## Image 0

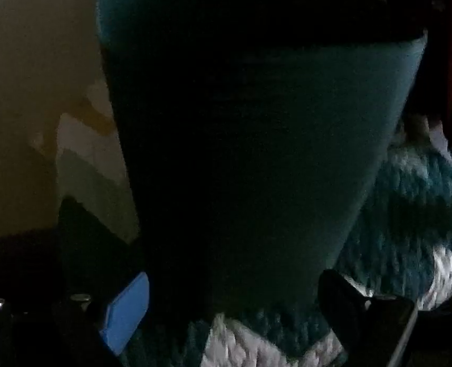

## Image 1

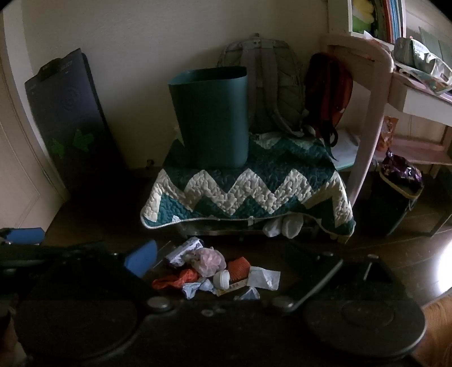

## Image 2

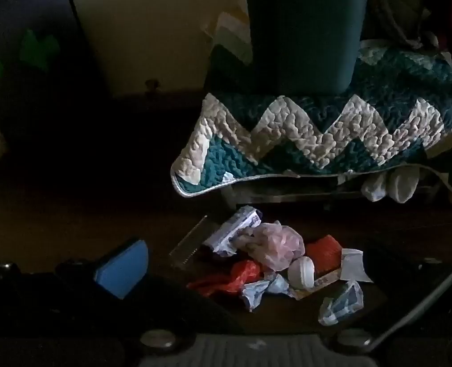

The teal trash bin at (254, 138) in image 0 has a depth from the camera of 22.2cm.
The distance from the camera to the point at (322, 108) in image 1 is 67.0cm.
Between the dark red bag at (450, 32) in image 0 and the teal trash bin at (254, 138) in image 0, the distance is 50.9cm.
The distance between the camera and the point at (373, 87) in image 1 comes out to 42.6cm.
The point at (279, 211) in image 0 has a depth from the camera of 27.4cm.
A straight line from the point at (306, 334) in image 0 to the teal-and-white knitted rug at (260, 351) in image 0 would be 5.3cm long.
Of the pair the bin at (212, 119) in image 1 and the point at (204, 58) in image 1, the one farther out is the point at (204, 58) in image 1.
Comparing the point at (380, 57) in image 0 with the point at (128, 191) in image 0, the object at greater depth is the point at (128, 191) in image 0.
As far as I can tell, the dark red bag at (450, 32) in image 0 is 52.6cm from the camera.
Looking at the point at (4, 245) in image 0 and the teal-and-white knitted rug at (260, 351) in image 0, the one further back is the point at (4, 245) in image 0.
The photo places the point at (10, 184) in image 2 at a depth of 111.8cm.
